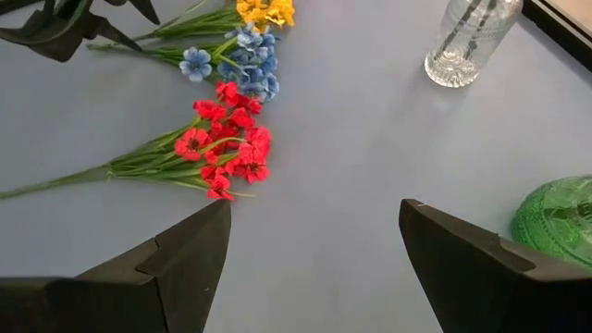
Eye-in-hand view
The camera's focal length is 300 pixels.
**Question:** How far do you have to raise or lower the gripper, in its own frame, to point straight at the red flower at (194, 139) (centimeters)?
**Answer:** down by 2.9

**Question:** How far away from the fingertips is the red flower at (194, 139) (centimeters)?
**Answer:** 23.4

